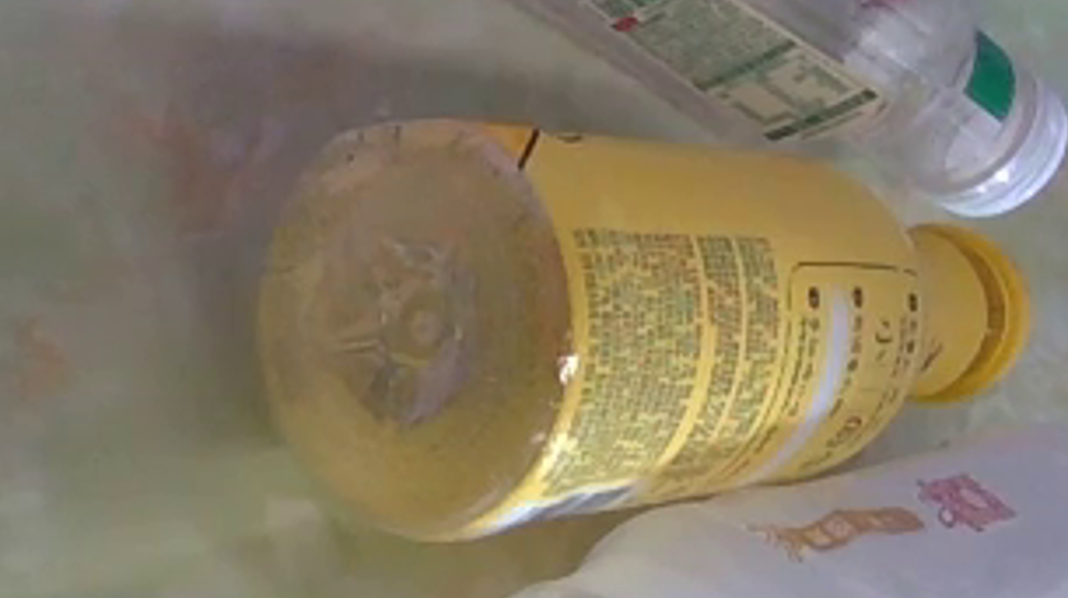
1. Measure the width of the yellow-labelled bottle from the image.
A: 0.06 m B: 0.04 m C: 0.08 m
A
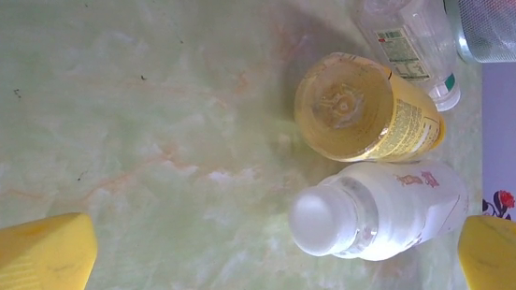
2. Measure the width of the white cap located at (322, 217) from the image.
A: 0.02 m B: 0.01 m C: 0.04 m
C
